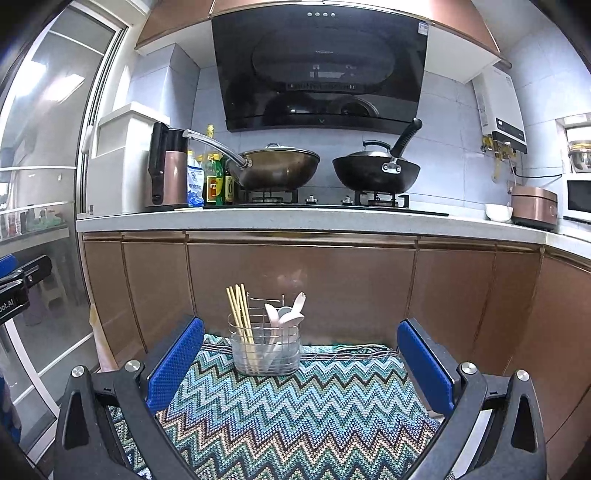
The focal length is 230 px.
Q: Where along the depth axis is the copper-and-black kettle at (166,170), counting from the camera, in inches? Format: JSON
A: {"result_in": 21.7}
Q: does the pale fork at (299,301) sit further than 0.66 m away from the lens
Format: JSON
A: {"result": false}
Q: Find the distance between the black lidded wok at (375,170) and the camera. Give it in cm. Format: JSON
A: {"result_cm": 64.3}
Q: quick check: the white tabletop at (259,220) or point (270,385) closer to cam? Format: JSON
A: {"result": "point (270,385)"}
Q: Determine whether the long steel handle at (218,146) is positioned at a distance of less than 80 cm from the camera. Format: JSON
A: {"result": true}
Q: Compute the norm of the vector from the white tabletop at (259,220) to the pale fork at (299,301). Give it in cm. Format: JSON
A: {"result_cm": 20.0}
